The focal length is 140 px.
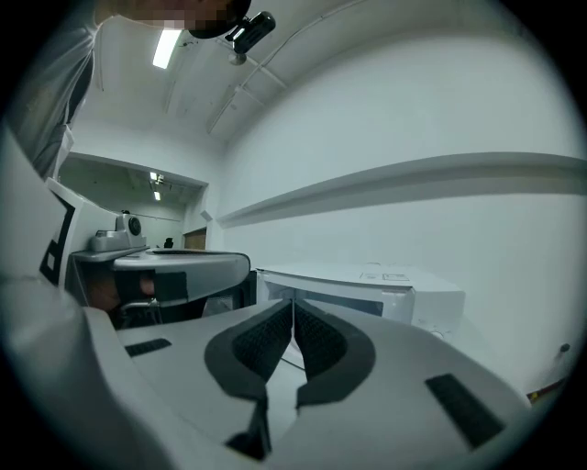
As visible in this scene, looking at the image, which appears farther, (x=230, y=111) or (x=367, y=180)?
(x=230, y=111)

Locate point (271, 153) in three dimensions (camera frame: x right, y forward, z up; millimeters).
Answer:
(-213, 1166, 744)

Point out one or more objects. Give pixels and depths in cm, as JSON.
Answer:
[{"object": "microwave", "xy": [385, 285], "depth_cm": 18.0}]

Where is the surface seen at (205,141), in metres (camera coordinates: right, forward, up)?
(-1.523, 1.894, 1.600)

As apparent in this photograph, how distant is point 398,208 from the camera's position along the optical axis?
1.994 ft

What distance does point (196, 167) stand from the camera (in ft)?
5.98

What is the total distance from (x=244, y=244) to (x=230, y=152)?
154.0cm

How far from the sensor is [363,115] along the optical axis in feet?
2.03

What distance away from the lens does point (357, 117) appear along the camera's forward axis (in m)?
0.65

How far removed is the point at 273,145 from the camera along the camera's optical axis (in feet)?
3.80

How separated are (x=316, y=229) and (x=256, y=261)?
2.525 ft

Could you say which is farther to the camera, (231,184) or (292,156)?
(231,184)

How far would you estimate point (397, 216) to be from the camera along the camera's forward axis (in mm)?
610

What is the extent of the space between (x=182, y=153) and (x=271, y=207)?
74.41 inches

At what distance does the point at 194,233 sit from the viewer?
3.63 metres

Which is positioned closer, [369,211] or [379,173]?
[379,173]

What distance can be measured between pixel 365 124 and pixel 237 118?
2025 millimetres

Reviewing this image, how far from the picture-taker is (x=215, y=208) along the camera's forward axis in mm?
2022
